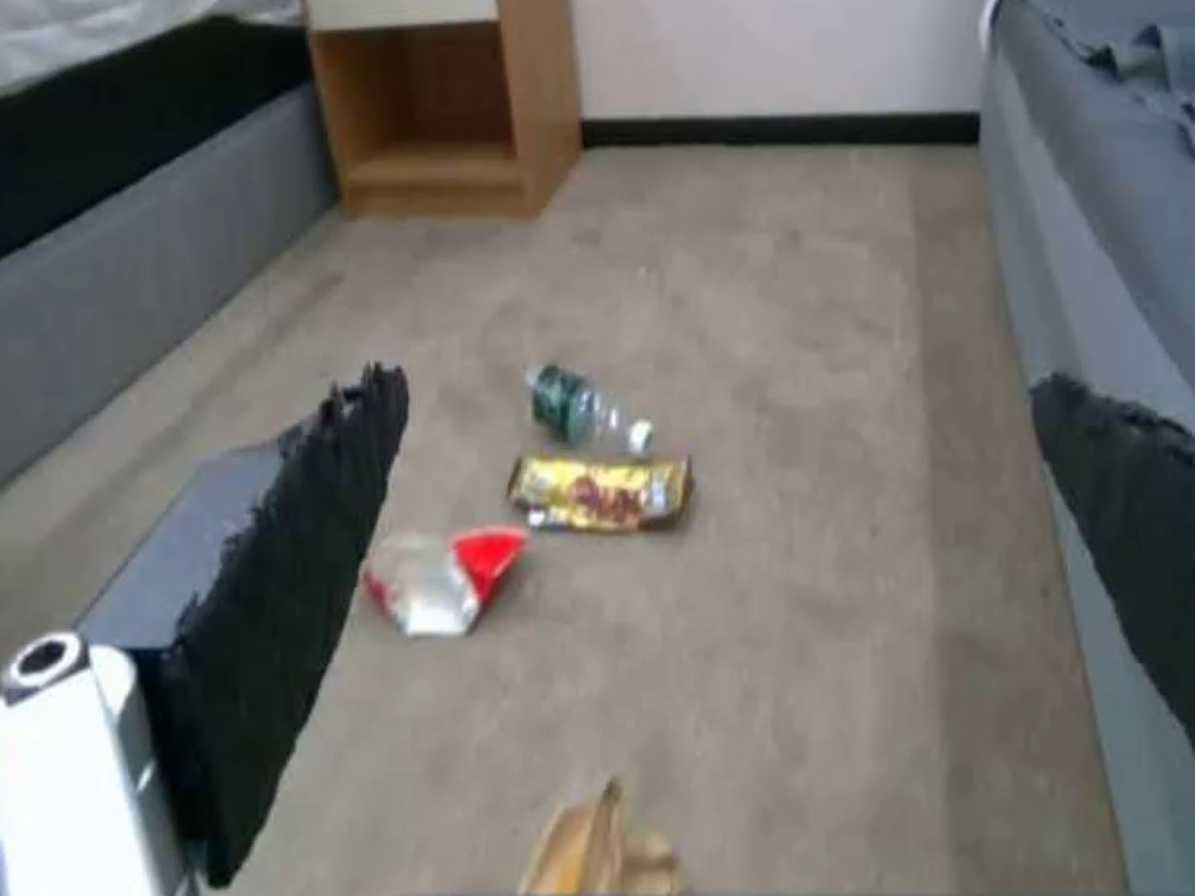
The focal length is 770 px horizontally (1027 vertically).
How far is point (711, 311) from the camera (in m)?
1.143
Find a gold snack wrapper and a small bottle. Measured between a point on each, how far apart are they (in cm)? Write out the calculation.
Gold snack wrapper: pixel (573, 494), depth ≈ 84.7 cm
Small bottle: pixel (583, 418), depth ≈ 91.4 cm
Difference in the image plane ≈ 6.2 cm
Depth difference = 91.4 − 84.7 = 6.7 cm
Straight-line distance = √(difference in the image plane² + depth difference²) = √(6.2² + 6.7²) = 9.1 cm
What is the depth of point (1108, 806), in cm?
57.4
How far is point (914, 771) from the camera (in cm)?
60.5
